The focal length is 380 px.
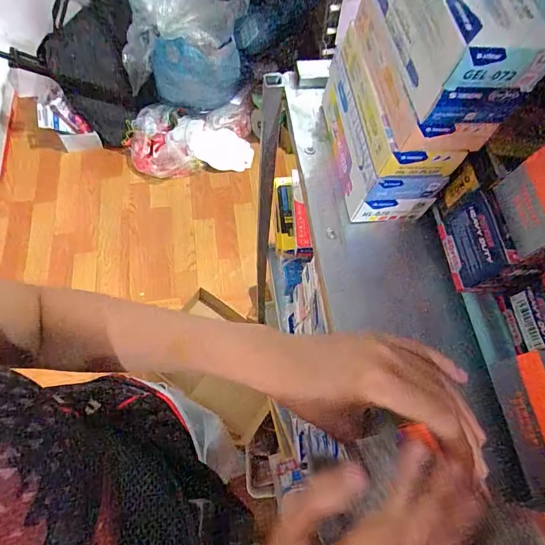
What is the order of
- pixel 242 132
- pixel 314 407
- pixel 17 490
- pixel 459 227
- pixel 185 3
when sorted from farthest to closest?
pixel 242 132
pixel 185 3
pixel 459 227
pixel 314 407
pixel 17 490

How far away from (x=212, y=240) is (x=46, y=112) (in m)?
0.81

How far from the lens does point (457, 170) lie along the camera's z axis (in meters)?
0.28

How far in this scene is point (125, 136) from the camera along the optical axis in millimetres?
1504

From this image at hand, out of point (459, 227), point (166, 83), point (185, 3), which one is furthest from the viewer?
point (166, 83)

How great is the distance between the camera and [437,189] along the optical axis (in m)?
0.30

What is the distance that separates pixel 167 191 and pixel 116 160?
0.27m

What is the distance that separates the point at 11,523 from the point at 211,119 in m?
1.58

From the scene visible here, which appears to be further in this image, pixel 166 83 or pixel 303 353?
pixel 166 83

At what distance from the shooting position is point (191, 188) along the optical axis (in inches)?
60.75

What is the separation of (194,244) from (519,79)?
1.31m

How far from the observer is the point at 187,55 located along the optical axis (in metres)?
1.30

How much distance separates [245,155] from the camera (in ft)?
5.22

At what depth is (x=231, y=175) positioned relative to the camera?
5.191 feet

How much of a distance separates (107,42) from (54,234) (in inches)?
31.06

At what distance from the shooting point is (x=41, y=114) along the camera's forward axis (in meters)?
1.42

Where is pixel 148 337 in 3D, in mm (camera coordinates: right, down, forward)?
(-93, 49, 281)

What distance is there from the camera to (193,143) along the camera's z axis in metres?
1.54

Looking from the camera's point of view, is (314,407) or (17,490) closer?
(17,490)

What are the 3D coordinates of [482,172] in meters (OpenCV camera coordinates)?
(0.150, -0.071, 0.268)

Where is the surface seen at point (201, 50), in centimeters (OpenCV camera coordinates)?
(-24.6, -77.1, 130.2)

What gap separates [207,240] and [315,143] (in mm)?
1090
